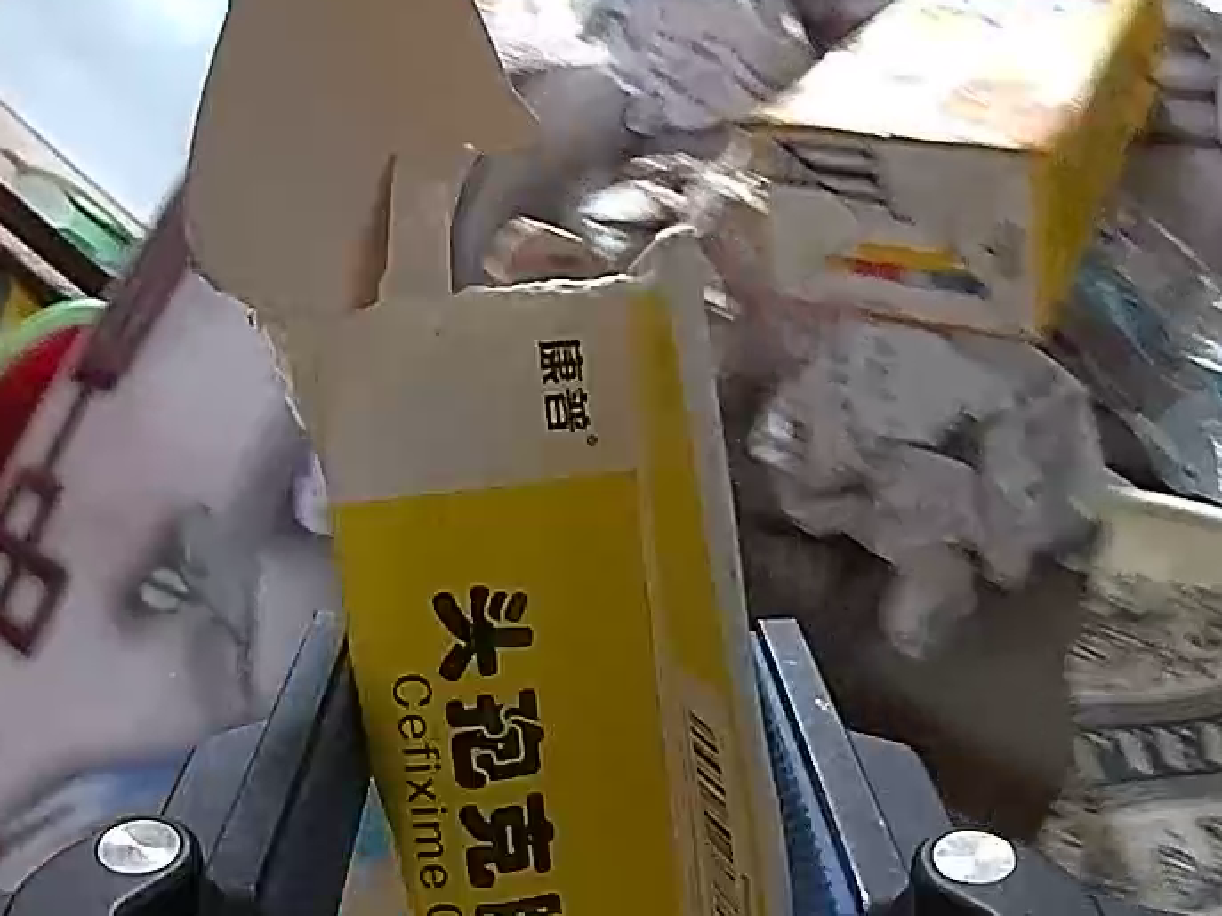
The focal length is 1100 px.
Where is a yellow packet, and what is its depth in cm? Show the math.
Pixel: (525, 472)
Edges: (357, 668), (738, 563)
Apparent span = sqrt((738 - 357)**2 + (668 - 563)**2) = 395 px
True span ~ 3.5 cm
Depth = focal length * true span / apparent span = 1100 * 3.5 / 395 = 9.7 cm
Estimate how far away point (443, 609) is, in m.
0.10
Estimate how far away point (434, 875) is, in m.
0.10
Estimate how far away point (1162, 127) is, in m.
0.26
